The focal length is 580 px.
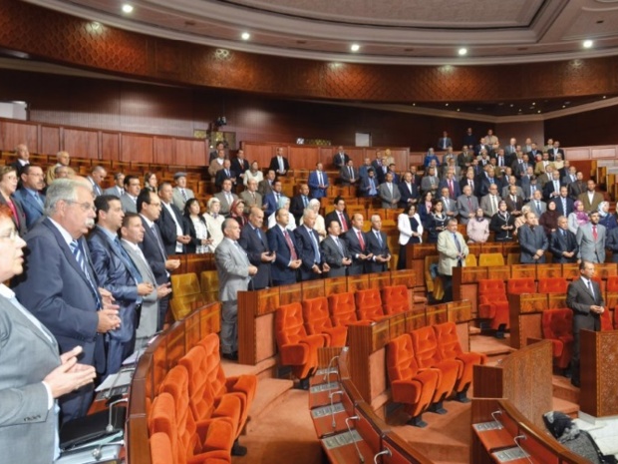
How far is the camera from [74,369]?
42.3 inches

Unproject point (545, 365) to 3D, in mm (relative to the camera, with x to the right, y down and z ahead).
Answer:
(1526, 861, 3749)

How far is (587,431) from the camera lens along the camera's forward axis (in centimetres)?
377

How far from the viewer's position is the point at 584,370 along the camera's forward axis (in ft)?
13.0

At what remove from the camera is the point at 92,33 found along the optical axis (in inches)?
305

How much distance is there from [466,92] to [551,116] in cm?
324

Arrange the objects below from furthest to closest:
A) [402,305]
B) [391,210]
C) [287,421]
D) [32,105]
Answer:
[32,105] → [391,210] → [402,305] → [287,421]

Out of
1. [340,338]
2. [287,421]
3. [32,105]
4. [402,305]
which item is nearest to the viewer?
[287,421]

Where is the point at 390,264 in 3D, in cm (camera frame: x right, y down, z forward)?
(85, 35, 610)

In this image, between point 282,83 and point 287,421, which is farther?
point 282,83

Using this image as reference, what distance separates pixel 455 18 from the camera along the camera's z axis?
889 cm

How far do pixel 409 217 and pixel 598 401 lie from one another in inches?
105

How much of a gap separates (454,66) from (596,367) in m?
7.82

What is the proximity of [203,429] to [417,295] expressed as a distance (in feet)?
13.6

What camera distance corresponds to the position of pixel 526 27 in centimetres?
918

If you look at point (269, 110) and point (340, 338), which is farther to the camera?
point (269, 110)

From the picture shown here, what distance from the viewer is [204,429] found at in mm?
1859

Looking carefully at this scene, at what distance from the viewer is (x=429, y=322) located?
12.4ft

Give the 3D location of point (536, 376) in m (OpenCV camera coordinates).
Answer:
(1.39, 0.88, 3.55)

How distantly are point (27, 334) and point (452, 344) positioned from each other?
3.19 m

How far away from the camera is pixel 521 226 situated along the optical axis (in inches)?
221

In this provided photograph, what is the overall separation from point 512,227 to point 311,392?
14.5 ft

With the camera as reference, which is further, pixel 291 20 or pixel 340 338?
pixel 291 20
